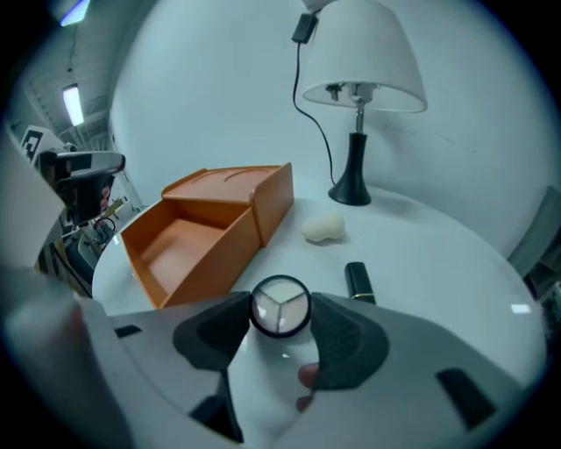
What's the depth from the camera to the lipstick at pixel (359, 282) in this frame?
The estimated depth of the lipstick at pixel (359, 282) from the camera is 10.9 cm.
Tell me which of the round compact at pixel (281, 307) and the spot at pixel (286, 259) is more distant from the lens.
Between the spot at pixel (286, 259) and the round compact at pixel (281, 307), the one that lies farther from the camera is the spot at pixel (286, 259).
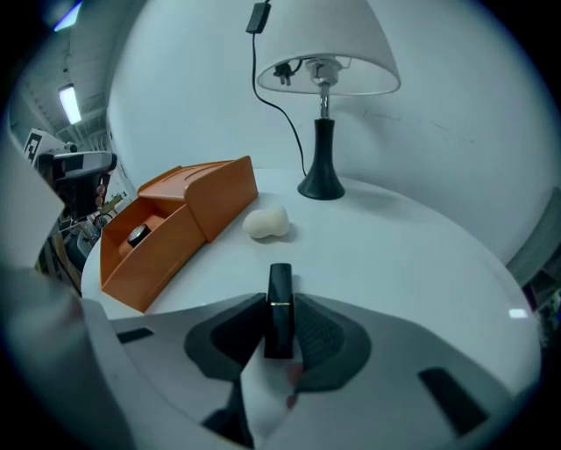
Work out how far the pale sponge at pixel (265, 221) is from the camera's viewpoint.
The pale sponge at pixel (265, 221) is at a depth of 15.0 cm.
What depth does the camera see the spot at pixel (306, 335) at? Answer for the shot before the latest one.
In camera coordinates, the spot at pixel (306, 335) has a depth of 9.5 cm.
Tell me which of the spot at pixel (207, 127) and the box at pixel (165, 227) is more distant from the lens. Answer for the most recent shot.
Of the spot at pixel (207, 127) and the box at pixel (165, 227), the one sitting further away is the spot at pixel (207, 127).
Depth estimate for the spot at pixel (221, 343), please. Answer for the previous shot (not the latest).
The picture puts the spot at pixel (221, 343) at a depth of 5.7 cm.
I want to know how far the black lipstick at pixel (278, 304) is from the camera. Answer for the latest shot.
Relative to the camera, the black lipstick at pixel (278, 304) sits at a depth of 10.1 cm.
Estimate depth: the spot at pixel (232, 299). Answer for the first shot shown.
The camera depth at the spot at pixel (232, 299) is 7.9 cm.
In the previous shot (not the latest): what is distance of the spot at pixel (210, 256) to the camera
The depth of the spot at pixel (210, 256) is 10.3 cm.
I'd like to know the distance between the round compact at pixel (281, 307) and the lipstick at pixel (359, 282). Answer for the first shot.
In the real scene, the round compact at pixel (281, 307) and the lipstick at pixel (359, 282) are separated by 7.5 cm, point to point.
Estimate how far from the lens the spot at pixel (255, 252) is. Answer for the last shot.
The spot at pixel (255, 252) lies at roughly 15.4 cm from the camera.
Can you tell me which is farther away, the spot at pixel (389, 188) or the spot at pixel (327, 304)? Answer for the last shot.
Comparing how far the spot at pixel (389, 188) and the spot at pixel (327, 304) are from the camera, the farther is the spot at pixel (389, 188).
